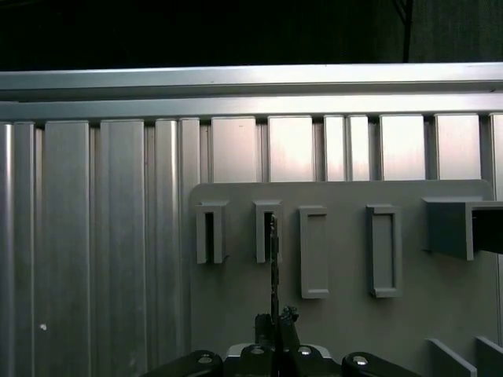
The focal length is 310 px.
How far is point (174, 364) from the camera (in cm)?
10.4
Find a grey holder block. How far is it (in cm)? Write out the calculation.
Pixel: (383, 216)
Edge pixels: (384, 204), (385, 297)
Span in pixels = sqrt((385 - 384)**2 + (297 - 204)**2) = 93 px
Real span ~ 5.9 cm
Depth = focal length * real span / span in pixels = 310 * 5.9 / 93 = 19.7 cm
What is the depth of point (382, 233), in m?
0.20
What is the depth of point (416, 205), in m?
0.21
